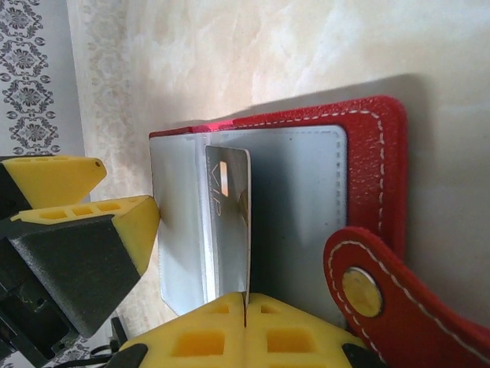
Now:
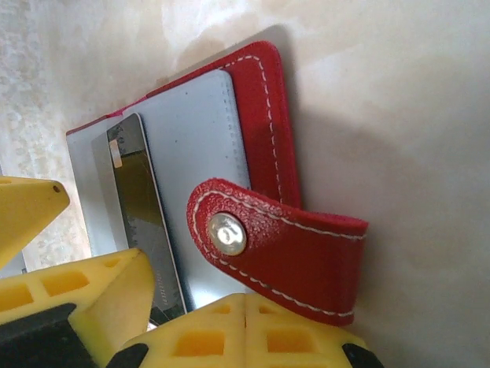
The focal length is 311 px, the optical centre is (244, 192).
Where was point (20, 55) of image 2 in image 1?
[111, 58]
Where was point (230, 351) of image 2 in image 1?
on the gripper
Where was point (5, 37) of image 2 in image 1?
[101, 42]
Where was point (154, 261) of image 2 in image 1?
hidden
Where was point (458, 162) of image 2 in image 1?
out of view
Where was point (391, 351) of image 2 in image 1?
out of view
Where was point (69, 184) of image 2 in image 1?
[141, 185]
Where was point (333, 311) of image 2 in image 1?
moved
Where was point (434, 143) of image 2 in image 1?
out of view
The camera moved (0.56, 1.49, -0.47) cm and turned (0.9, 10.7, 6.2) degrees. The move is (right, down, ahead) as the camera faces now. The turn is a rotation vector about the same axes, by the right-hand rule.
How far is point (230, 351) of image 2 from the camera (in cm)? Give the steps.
In image 1: it moves with the camera, so can't triangulate
Depth: about 6.2 cm
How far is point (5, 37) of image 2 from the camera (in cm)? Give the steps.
In image 1: (101, 42)
Lens distortion: small
With the camera's turn undone = (101, 42) rotated by (-0.9, -10.7, -6.2) degrees = (7, 52)
Parallax in y = 52 - 37 = 15 px
Pixels from centre = 52 - 192 = -140 px
Depth = (focal length * move down - pixels from centre * move ahead) / parallax = (311 * 1.49 - (-140) * (-0.47)) / 15 = (463.39 - 65.8) / 15 = 397.59 / 15 = 26.5 cm
